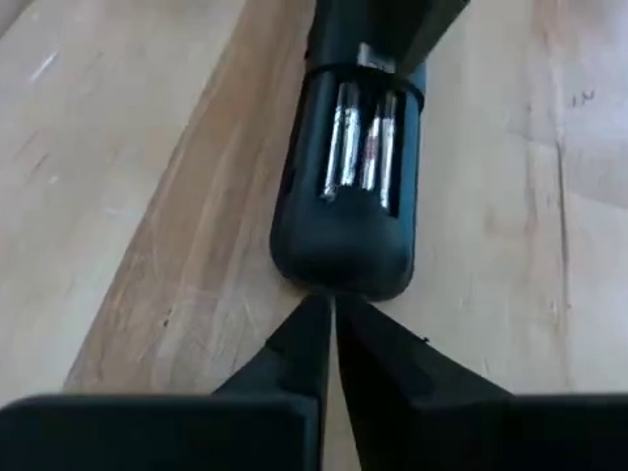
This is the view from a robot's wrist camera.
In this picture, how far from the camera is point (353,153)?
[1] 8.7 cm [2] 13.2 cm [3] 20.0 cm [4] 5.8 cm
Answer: 2
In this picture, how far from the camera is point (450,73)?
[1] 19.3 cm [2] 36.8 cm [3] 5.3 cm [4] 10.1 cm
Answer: 1
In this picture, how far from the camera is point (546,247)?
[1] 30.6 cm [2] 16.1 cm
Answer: 2
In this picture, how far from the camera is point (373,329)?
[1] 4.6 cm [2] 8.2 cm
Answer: 2
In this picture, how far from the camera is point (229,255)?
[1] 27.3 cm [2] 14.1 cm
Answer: 2
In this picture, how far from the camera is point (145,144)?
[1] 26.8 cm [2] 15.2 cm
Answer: 2
